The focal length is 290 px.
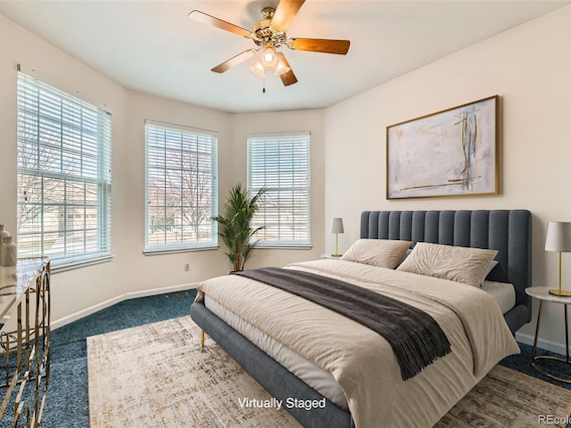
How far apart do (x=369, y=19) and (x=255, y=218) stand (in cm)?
310

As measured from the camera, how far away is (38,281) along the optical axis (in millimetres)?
1698

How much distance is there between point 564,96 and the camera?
240 centimetres

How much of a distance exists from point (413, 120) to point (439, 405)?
9.59ft

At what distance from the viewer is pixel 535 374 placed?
215 centimetres

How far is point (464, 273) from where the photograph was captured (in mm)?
2385

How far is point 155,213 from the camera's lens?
416cm

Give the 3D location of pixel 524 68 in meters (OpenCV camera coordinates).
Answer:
(2.09, -1.28, 2.60)

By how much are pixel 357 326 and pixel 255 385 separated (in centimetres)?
98

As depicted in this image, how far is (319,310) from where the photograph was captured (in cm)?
172

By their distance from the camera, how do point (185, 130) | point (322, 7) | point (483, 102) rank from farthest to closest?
point (185, 130), point (483, 102), point (322, 7)

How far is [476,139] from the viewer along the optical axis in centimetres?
289

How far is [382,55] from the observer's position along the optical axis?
3.07 m

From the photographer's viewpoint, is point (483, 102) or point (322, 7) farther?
point (483, 102)

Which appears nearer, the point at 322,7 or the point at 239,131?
the point at 322,7

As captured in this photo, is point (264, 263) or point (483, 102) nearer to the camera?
point (483, 102)

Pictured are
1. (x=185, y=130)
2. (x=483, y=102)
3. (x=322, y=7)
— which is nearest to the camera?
(x=322, y=7)

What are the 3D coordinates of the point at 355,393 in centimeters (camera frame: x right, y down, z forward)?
(28, 73, 119)

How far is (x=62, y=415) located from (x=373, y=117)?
4.14 meters

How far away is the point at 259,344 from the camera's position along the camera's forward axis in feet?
5.82

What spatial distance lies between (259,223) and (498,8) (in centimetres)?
368

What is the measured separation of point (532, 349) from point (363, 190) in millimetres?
2368

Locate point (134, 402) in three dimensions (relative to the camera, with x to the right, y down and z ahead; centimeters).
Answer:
(-95, 119, 182)
